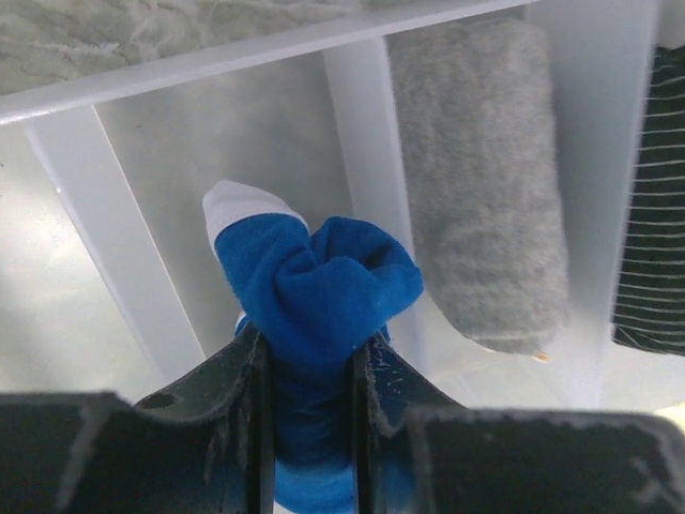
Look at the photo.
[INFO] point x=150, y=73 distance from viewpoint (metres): 0.122
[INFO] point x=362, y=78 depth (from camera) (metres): 0.120
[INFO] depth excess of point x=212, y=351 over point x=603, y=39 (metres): 0.058
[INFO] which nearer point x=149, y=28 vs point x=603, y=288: point x=149, y=28
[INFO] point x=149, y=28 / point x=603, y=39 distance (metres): 0.128
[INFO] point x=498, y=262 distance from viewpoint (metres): 0.148
